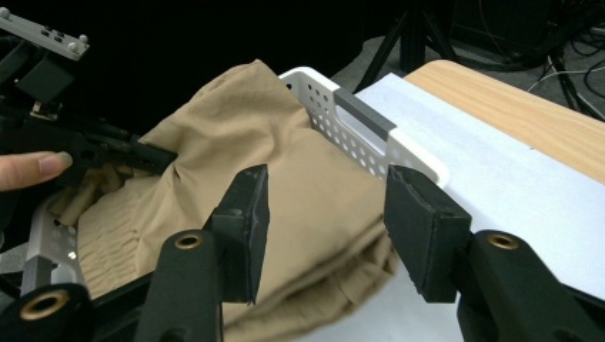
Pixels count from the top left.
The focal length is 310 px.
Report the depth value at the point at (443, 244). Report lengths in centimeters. 7.1 cm
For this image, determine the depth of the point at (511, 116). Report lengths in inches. 14.3 in
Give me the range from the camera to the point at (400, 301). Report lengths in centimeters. 24.1 cm
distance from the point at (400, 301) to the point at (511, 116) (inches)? 10.6 in
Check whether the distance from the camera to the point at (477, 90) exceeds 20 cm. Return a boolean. true
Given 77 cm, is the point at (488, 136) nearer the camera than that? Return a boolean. true
